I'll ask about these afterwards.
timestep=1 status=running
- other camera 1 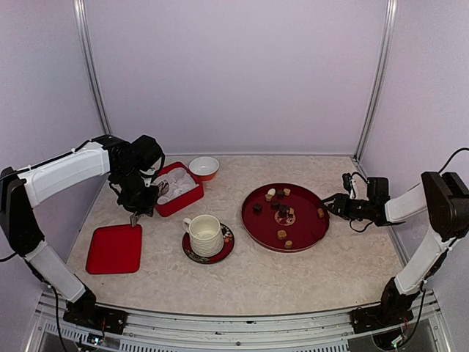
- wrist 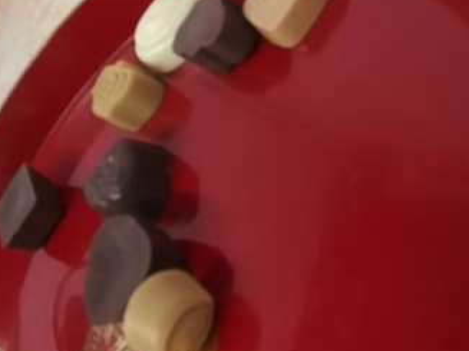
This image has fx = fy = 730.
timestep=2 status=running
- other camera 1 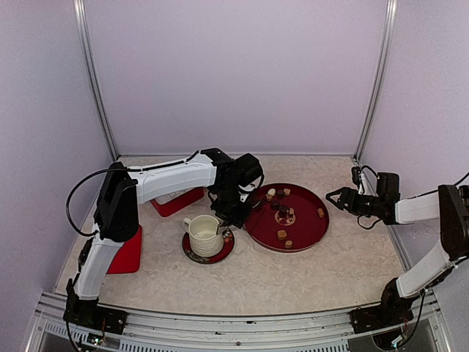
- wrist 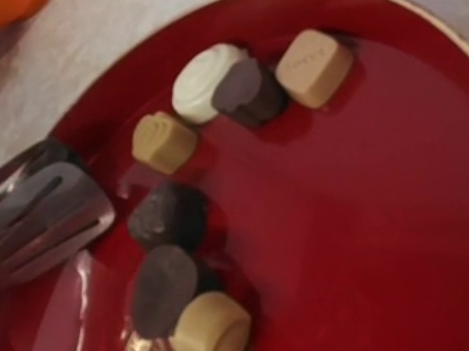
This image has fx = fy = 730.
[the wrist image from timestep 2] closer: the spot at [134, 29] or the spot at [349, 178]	the spot at [349, 178]
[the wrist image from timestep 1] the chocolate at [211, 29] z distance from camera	23 cm
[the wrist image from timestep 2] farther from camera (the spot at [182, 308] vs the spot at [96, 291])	the spot at [96, 291]
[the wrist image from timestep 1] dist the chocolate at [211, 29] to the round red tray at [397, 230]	9 cm
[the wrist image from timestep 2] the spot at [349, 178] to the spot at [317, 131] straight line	3 cm
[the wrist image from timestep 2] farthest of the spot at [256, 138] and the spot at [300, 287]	the spot at [256, 138]
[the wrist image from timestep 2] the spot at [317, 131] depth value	26 cm
